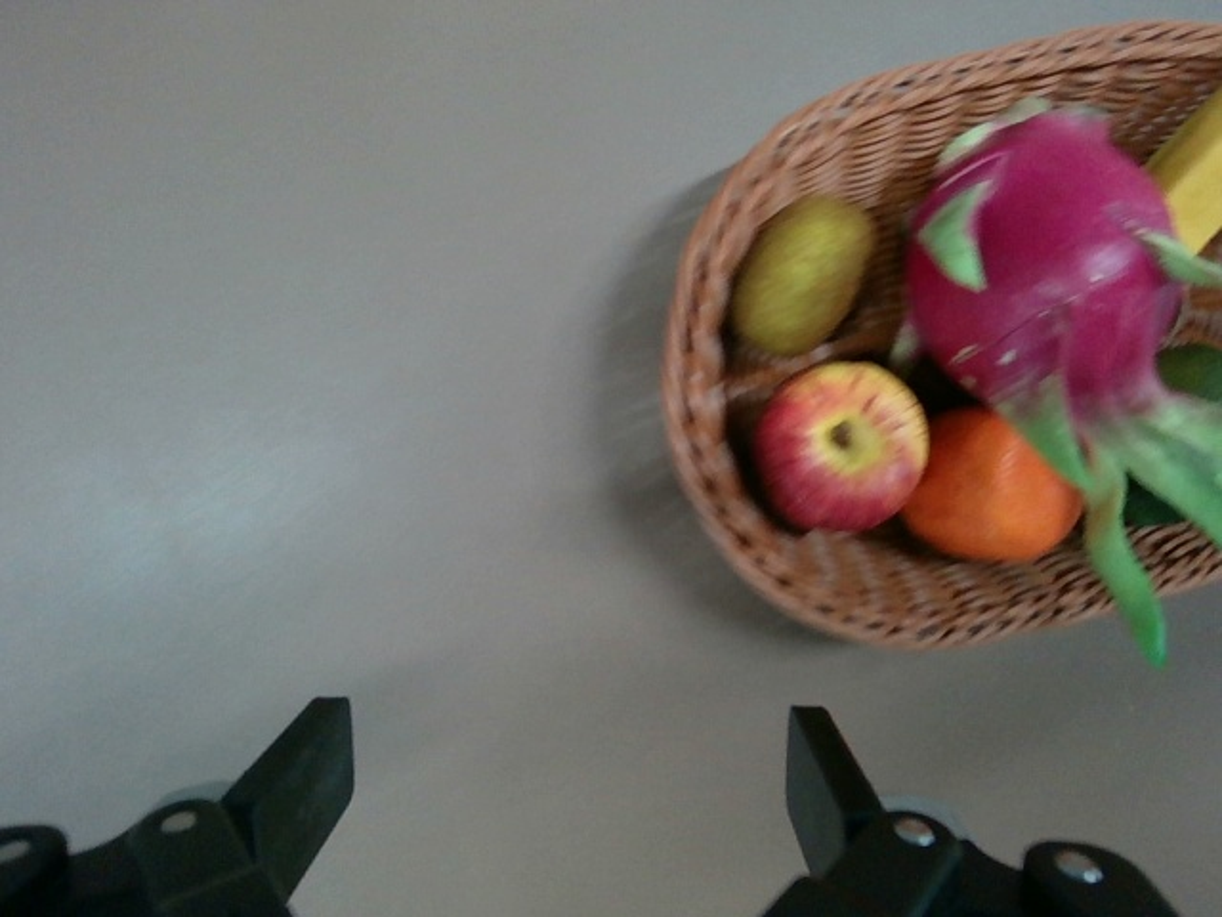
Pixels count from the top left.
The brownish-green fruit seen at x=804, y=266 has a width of 47 millimetres.
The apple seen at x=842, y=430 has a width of 69 millimetres.
